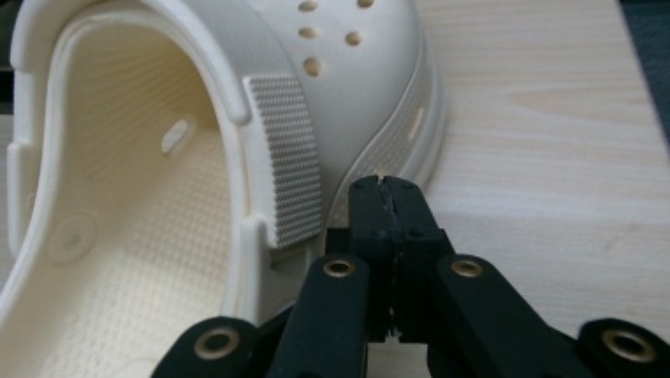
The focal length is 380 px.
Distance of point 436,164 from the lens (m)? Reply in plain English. Estimated at 0.172m.
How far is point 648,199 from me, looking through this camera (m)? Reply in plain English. It's roughly 0.144m from the lens.
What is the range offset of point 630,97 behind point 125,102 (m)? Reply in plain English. The gap is 0.025m.
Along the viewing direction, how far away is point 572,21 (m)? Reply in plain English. About 0.201m.
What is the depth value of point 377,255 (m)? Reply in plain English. Maybe 0.079m.
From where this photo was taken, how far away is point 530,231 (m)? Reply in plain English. Roughly 0.148m from the viewpoint.
